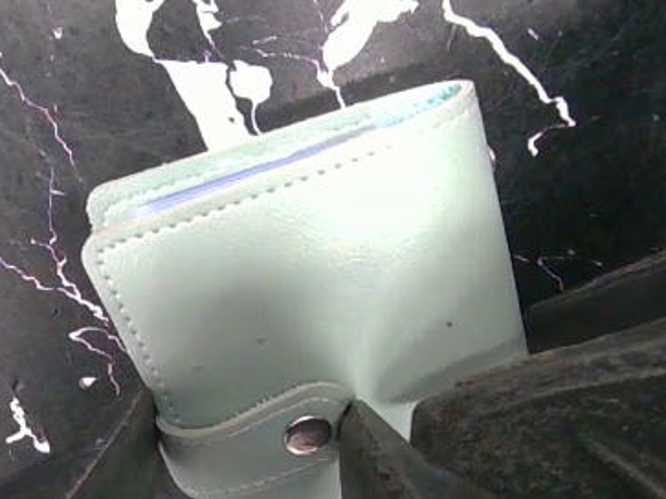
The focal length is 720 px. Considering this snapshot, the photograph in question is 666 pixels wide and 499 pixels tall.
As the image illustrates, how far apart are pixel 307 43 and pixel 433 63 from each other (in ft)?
0.080

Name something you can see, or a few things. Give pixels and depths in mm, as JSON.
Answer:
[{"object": "card holder", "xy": [296, 290], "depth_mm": 135}, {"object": "bare metal snap", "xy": [310, 432], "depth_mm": 143}, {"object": "strap", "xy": [224, 454], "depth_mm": 141}]

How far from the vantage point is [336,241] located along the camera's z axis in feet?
0.436

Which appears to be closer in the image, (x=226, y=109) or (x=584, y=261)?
(x=226, y=109)

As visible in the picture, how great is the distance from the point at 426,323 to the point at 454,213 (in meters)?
0.022

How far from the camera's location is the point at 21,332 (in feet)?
0.486

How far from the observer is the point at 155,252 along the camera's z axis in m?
0.129

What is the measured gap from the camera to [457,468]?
119 millimetres

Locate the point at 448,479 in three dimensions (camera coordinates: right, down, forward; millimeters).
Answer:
(16, 32, 99)

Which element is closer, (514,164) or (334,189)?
(334,189)

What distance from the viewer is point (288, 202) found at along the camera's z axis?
12.9 centimetres

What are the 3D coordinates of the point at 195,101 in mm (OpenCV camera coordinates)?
(-26, -28, 138)

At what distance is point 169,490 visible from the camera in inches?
6.59

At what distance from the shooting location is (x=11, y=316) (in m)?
0.146

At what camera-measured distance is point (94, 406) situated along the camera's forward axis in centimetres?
15.7

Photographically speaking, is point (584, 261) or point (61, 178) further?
point (584, 261)

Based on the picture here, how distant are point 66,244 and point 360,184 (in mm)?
61

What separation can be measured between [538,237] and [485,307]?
0.024 meters
